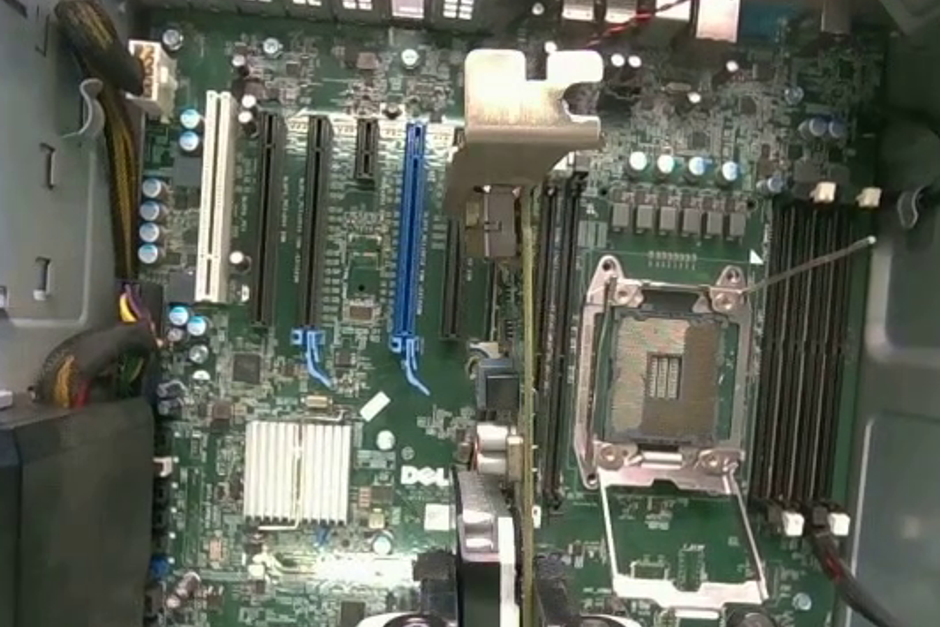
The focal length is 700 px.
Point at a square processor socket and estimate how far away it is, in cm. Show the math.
Location: (668, 375)
Edges: (658, 280), (675, 608)
Size in pixels = √((675 − 658)² + (608 − 280)²) = 328 px
Real size ≈ 13.6 cm
Distance = focal length × real size ÷ size in pixels = 700 × 13.6 ÷ 328 = 29.0 cm
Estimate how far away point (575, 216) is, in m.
0.302
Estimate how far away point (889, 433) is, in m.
0.297
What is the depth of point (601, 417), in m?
0.308
